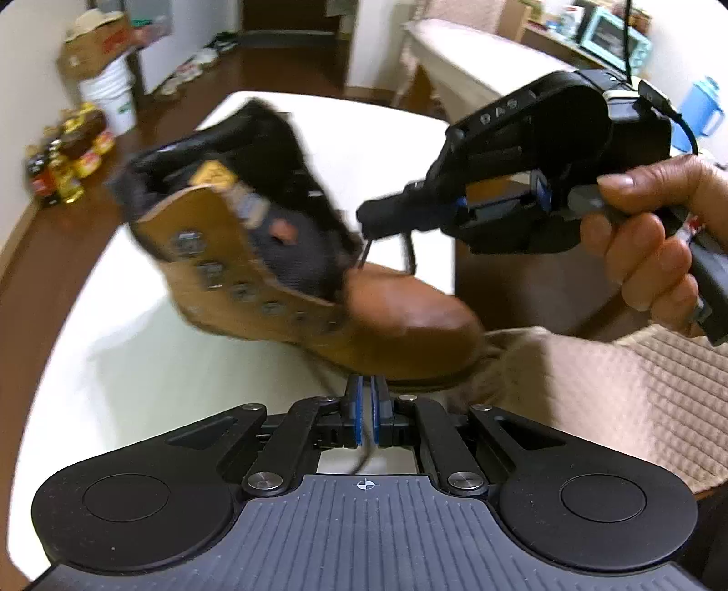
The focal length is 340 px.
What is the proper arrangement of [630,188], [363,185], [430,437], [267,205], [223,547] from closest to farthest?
[223,547], [430,437], [630,188], [267,205], [363,185]

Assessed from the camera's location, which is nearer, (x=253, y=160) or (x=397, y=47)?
(x=253, y=160)

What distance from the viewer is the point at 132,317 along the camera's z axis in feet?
0.928

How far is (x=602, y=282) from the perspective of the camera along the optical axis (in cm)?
132.5

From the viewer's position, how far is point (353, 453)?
0.842 feet

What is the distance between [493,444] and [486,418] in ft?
0.036

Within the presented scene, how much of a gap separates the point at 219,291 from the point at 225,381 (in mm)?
143

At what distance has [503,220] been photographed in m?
0.173

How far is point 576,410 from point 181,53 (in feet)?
9.374

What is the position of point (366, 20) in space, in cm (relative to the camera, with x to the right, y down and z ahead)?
(-0.1, -149.8, 137.8)

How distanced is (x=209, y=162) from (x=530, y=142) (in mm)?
176

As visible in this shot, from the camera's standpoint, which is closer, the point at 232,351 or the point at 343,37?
the point at 232,351

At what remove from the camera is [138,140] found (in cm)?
138.5

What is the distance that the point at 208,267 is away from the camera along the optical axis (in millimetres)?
145

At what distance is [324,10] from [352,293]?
3.296 m

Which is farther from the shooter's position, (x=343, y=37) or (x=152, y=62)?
(x=343, y=37)

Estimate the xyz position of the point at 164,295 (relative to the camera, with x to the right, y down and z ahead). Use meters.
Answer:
(-0.205, -0.002, 0.301)

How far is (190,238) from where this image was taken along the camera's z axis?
130mm

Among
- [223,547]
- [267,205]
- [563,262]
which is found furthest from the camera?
[563,262]

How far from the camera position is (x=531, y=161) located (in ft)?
0.462

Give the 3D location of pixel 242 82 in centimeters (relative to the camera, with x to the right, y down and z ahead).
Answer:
(-82.2, -142.9, 180.7)

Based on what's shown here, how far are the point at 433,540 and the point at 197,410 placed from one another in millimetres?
268

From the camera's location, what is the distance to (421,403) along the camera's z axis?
96 millimetres
